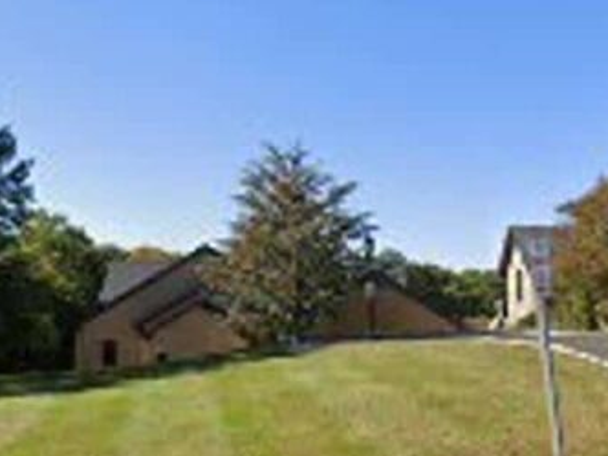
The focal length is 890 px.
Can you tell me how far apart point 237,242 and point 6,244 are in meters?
12.5

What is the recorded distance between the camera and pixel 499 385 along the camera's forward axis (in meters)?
13.3

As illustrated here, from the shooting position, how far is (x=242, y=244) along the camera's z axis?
35.3 metres

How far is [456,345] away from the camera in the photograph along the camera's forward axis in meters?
19.7

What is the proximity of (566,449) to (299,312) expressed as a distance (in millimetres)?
25185

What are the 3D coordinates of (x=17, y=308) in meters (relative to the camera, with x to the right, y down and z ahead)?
(-7.30, 2.17, 23.90)

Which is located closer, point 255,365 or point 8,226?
point 255,365

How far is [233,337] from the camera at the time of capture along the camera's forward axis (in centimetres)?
3876

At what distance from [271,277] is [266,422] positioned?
23.1 m

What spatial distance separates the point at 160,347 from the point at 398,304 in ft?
38.4

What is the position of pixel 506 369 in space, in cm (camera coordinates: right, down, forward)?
(359, 249, 1520)

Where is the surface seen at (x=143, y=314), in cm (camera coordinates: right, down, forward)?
(-737, 417, 4271)

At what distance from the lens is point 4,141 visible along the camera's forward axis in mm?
24001

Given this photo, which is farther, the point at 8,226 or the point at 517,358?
the point at 8,226

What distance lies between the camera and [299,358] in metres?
18.9

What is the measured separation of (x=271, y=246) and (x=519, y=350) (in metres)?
17.4

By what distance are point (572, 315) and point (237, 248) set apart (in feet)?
43.9

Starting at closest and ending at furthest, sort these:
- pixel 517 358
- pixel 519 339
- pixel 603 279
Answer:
pixel 517 358
pixel 519 339
pixel 603 279

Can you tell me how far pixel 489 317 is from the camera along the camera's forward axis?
73.2 m

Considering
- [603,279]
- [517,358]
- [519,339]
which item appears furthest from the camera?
[603,279]

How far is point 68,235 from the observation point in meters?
52.5

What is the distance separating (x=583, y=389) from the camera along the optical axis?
1287cm
